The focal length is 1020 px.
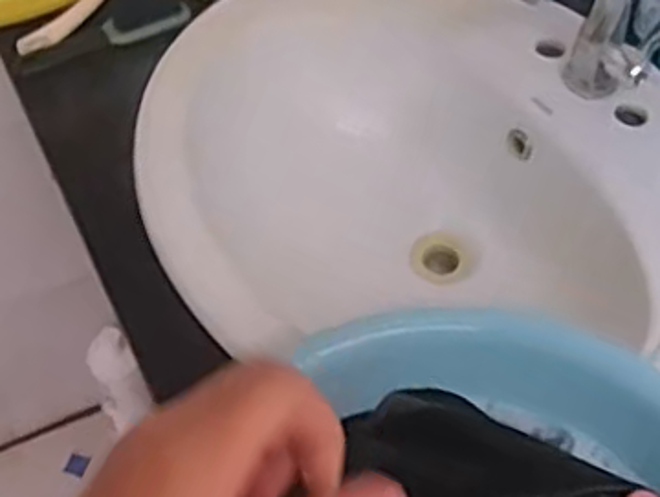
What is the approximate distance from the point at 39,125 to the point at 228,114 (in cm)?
16.2

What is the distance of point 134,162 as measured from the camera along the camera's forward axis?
2.684ft

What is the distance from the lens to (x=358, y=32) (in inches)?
36.82

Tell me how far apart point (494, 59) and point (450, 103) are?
0.06 meters

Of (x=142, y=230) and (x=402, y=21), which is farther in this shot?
(x=402, y=21)

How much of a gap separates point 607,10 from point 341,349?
16.10 inches

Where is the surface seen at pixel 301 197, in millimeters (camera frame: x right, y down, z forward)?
(-25, -46, 898)

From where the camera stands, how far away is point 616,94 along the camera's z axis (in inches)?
33.63

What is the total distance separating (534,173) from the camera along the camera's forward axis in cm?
87.5

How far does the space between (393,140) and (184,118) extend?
0.19 metres

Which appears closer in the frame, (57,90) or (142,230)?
(142,230)

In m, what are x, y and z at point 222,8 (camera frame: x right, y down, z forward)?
(-0.099, -0.222, 0.928)

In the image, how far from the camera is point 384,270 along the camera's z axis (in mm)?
930

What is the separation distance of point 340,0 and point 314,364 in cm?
47.3

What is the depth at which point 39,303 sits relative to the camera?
1257 mm

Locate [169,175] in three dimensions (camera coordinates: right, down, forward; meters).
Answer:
(-0.129, -0.059, 0.818)

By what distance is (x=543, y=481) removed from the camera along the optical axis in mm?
350

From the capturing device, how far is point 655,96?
2.794ft

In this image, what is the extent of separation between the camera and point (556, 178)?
2.785ft

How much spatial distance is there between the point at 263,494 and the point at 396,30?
0.67 meters
